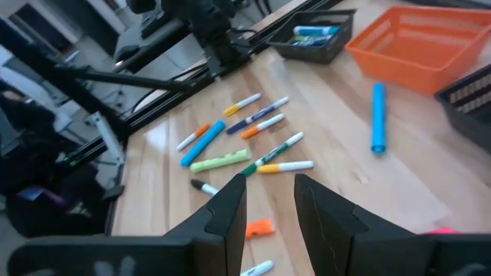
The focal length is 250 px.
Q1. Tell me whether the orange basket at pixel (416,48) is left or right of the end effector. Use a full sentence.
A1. From the hand's current position, the orange basket at pixel (416,48) is to the right.

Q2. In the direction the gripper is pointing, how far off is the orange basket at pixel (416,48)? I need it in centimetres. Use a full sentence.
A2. Along the tool axis, the orange basket at pixel (416,48) sits beyond the tool tip by 32.8 centimetres.

